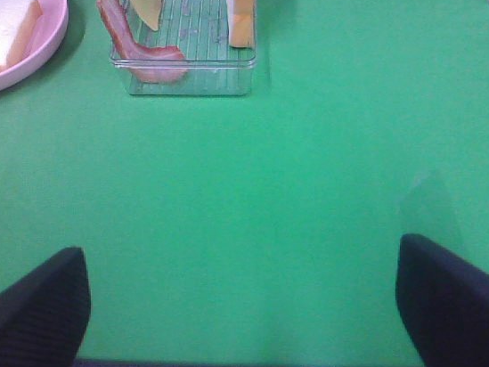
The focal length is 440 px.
The axial distance from the jaws to the red-brown toy bacon strip is 32.2 cm.
The side of the gripper that the red-brown toy bacon strip is on is the left.
